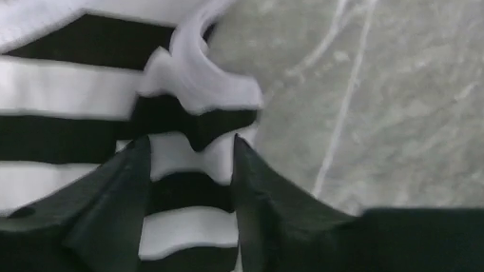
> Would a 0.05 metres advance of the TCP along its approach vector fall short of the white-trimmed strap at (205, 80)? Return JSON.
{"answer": false}
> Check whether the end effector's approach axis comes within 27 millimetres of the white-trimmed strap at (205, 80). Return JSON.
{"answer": true}
